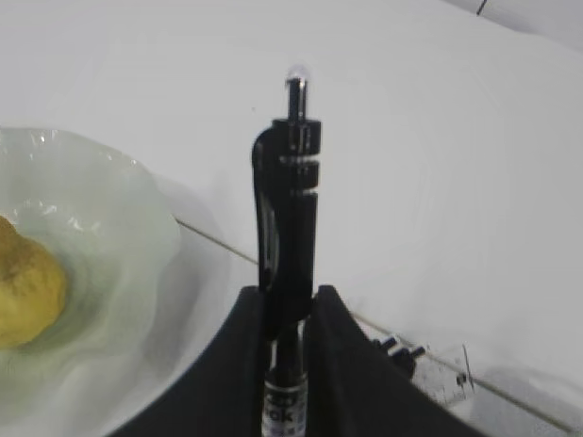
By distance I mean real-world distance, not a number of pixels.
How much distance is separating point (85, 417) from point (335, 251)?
0.734 ft

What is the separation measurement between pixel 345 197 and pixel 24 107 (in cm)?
32.0

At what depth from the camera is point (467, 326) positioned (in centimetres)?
38.9

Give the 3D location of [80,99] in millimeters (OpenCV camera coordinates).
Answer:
(-211, -119, 461)

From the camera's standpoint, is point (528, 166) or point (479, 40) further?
point (479, 40)

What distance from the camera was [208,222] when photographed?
403 millimetres

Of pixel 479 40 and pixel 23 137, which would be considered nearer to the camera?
pixel 23 137

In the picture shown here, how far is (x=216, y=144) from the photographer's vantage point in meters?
0.459

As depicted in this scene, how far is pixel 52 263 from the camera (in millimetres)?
309

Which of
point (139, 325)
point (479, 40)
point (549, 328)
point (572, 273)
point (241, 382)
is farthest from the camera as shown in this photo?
point (479, 40)

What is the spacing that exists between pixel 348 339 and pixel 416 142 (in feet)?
1.500

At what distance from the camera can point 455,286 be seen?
0.411 metres

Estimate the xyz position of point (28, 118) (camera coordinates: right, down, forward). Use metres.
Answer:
(-0.247, -0.095, 0.435)

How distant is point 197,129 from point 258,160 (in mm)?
380

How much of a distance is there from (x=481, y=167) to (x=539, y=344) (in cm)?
20.0

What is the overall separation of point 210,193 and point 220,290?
3.85 inches

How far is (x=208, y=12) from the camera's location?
1.926 feet

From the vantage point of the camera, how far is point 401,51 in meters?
0.616

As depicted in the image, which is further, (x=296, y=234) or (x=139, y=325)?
(x=139, y=325)

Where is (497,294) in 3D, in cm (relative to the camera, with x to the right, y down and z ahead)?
(18.1, 6.7, 41.4)

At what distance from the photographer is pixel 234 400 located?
7.1cm

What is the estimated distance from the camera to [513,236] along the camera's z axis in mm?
457

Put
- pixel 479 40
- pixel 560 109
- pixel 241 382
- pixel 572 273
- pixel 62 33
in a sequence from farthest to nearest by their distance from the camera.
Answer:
pixel 479 40 → pixel 560 109 → pixel 62 33 → pixel 572 273 → pixel 241 382
